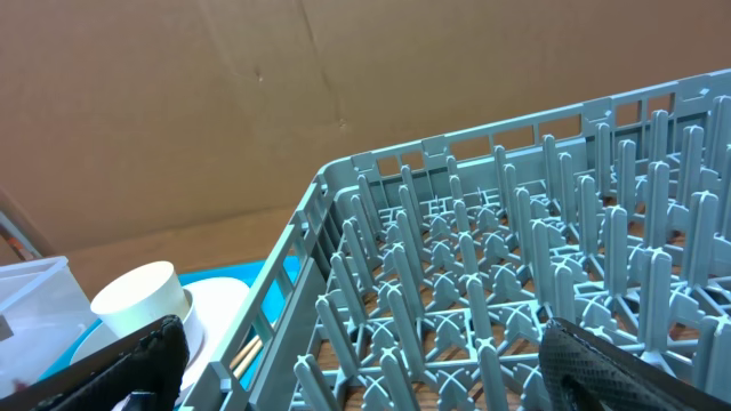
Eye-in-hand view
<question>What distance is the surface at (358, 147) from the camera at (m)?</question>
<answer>0.607 meters</answer>
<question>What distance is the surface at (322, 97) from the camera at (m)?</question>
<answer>0.577 meters</answer>
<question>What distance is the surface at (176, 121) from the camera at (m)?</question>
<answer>0.641 meters</answer>
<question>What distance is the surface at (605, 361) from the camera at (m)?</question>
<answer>0.071 meters</answer>
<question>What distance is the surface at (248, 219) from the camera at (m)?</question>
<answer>0.683 meters</answer>
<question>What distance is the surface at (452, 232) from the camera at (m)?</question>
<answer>0.423 meters</answer>
